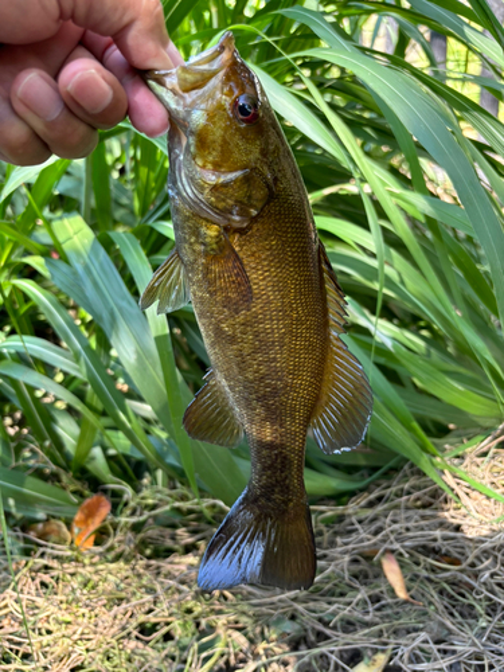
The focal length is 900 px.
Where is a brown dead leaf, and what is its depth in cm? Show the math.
Location: (89, 520)
Edges: (77, 544), (102, 495)
Span in pixels = √((102 - 77)² + (544 - 495)²) = 55 px
Real span ≈ 4.0 cm
Depth = focal length × real span / span in pixels = 900 × 4.0 / 55 = 65.5 cm
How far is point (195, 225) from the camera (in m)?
0.396
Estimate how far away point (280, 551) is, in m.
0.442
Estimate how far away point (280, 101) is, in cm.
55.4
